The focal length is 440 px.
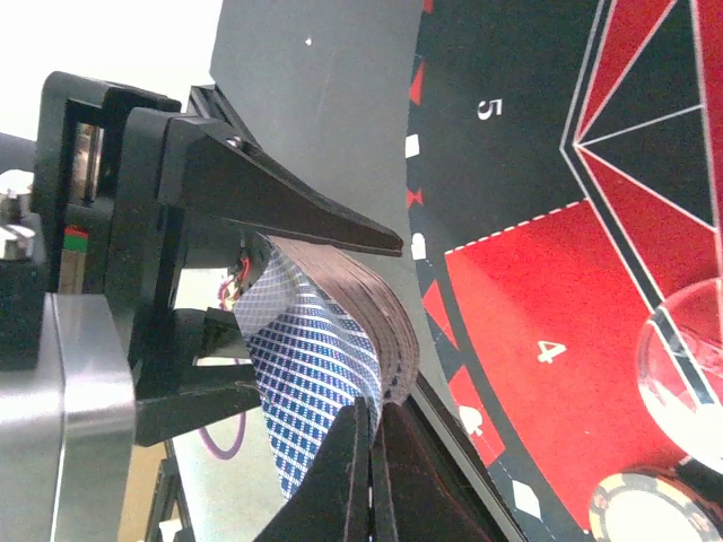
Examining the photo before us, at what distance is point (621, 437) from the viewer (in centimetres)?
16.2

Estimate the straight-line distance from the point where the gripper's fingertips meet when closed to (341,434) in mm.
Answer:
22

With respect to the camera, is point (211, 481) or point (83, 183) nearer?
point (83, 183)

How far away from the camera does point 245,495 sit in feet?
1.547

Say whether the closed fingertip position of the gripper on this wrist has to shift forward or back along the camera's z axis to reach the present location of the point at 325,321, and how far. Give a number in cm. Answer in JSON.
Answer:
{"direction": "forward", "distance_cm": 2.4}

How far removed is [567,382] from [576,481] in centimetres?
4.0

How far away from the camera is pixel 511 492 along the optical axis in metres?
0.202

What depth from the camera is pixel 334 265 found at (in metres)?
0.124

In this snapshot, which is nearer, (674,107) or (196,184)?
(196,184)

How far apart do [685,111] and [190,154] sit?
6.13 inches

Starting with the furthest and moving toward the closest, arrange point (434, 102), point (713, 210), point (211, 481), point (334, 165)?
point (211, 481) → point (334, 165) → point (434, 102) → point (713, 210)

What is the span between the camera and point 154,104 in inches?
5.00

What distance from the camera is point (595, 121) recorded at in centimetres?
16.9

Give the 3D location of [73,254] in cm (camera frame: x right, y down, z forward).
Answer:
(-7.0, -0.4, 10.8)

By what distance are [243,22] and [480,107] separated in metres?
0.365

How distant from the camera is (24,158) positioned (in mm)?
115

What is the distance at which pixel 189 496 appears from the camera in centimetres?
66.7

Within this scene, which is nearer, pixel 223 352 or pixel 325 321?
pixel 325 321

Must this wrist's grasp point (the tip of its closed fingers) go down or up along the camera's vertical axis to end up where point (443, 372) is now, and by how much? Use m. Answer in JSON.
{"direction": "down", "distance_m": 0.020}

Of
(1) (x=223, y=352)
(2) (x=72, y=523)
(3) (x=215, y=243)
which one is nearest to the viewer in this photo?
(2) (x=72, y=523)

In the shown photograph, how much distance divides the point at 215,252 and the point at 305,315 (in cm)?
30.5

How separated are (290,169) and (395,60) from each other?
146 mm

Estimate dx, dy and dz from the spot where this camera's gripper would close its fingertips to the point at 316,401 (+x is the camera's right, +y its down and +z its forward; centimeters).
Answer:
(-1.3, 0.0, 1.8)

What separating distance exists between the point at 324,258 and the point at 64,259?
6.6cm

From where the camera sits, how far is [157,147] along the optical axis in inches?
4.06

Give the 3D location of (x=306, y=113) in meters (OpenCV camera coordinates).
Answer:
(-0.041, -0.129, 0.359)

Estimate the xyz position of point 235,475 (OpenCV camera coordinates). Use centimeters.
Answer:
(-13.7, 23.0, 49.7)
